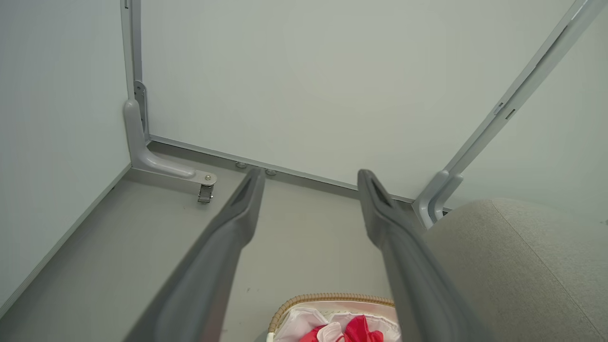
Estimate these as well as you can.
Which is nearer to us in this shot, the spot at x=55, y=309 or the spot at x=363, y=276? The spot at x=55, y=309
What's the extra depth of the spot at x=468, y=224 beyond the spot at x=522, y=226? Roughly is fine. 0.07 m
depth of the spot at x=151, y=234
Roughly is fine. 0.52 m
The spot at x=304, y=35: more than 0.4 m from the lens or not? Yes
distance camera the spot at x=468, y=104
Roughly is fine. 0.67 m
